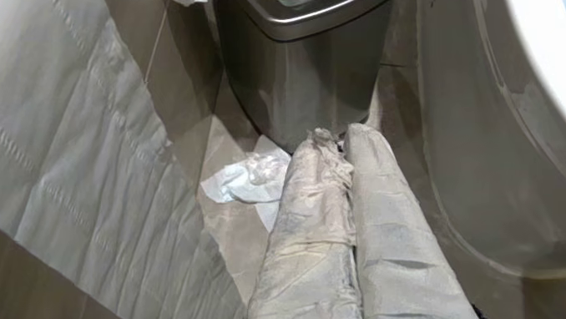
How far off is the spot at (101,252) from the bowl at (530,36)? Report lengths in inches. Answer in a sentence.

Measured in 3D, the distance from the bowl at (530,36) to the spot at (101,252) is 13.1 inches.

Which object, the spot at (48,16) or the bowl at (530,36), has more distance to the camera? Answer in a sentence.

Between the spot at (48,16) and the bowl at (530,36), the one lying at greater depth is the bowl at (530,36).

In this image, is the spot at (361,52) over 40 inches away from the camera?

Nope

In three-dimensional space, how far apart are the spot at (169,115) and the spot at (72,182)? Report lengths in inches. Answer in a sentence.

The distance of the spot at (169,115) from the spot at (72,182) is about 18.0 inches.

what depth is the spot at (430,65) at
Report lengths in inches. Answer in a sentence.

The spot at (430,65) appears at a camera distance of 33.2 inches.

